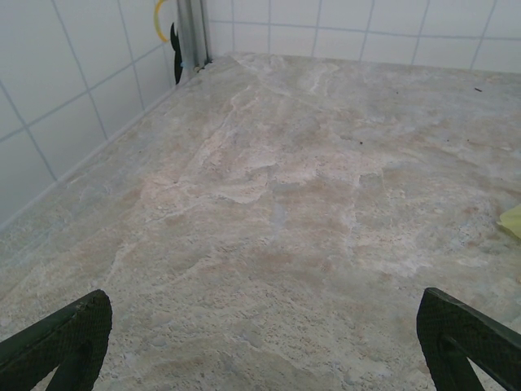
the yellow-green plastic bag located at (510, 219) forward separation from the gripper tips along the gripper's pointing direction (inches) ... 4.1
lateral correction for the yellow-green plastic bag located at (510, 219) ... right
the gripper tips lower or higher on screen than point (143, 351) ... higher
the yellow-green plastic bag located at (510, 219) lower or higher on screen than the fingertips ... higher
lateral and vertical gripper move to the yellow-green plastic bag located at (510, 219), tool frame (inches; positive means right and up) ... (6.3, -1.3)
